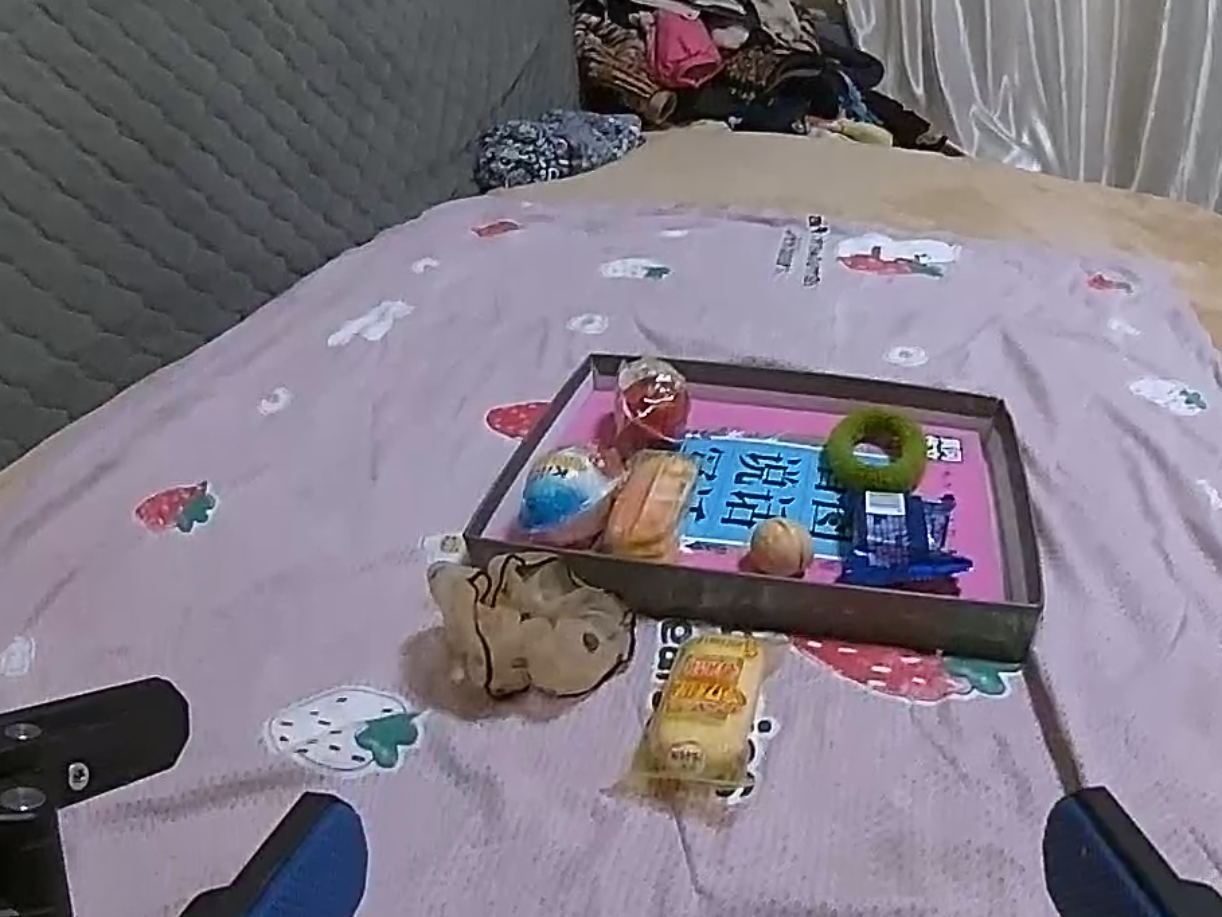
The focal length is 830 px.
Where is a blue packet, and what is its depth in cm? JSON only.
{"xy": [901, 535], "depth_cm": 43.5}
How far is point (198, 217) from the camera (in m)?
0.72
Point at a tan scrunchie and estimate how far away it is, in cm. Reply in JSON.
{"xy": [531, 625], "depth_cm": 35.3}
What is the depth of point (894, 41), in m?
2.15
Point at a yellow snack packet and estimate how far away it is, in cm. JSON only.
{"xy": [706, 713], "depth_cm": 32.8}
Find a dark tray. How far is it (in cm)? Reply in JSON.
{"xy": [760, 609], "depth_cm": 41.4}
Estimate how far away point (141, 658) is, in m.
0.37
